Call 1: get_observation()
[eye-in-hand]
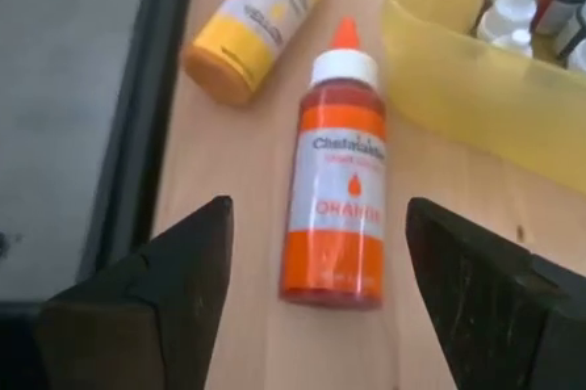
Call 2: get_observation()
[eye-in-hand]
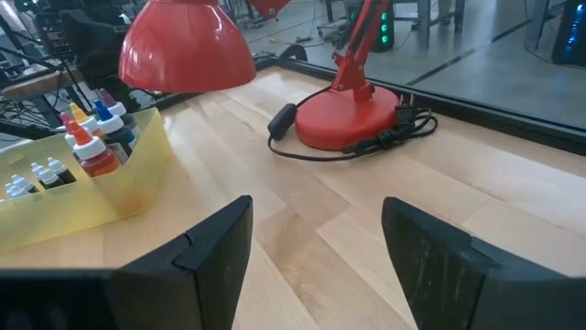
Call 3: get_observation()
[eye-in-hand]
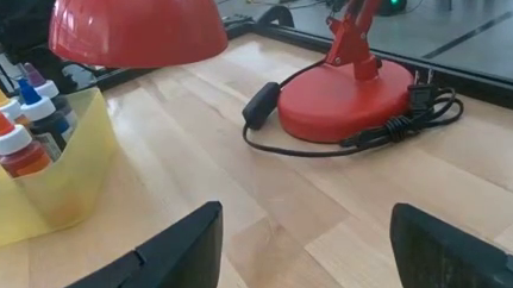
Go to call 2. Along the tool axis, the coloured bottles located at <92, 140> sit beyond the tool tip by 0.211 metres.
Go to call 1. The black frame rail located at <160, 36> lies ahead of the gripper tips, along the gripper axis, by 0.130 metres.
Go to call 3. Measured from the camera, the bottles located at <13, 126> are 0.319 metres away.
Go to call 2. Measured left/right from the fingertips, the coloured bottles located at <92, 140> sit 0.228 metres to the left.
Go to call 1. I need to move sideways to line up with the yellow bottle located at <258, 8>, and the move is 0.022 metres to the left.
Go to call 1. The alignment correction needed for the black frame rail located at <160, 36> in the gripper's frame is 0.074 metres to the left and 0.034 metres up.
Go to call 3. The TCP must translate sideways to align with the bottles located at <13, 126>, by 0.228 metres to the left.
